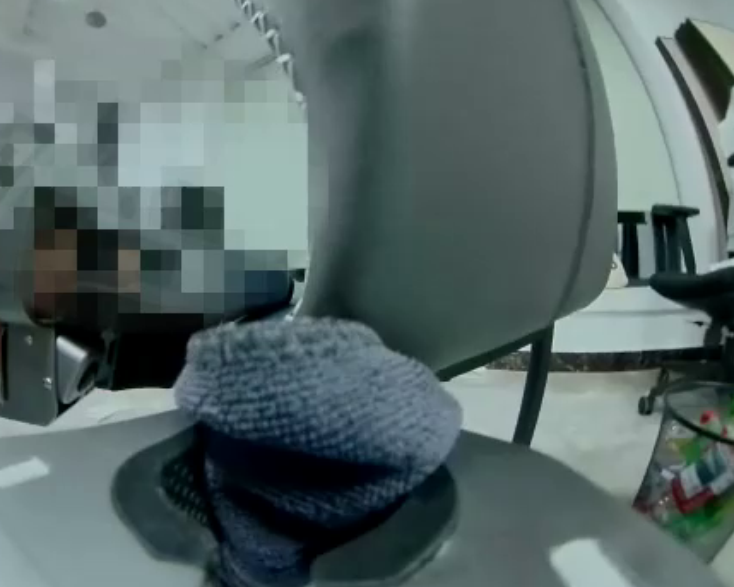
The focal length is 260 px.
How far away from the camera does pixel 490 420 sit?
0.825m

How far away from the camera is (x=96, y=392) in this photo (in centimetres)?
57.8

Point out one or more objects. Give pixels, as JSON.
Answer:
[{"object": "grey shell", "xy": [440, 94]}, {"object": "bunched grey-blue terry cloth", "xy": [320, 403]}, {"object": "thin leg", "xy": [538, 385]}, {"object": "litter bin", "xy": [705, 461]}]

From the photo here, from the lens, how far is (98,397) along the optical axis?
1.833ft

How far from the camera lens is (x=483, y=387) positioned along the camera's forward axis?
42.29 inches
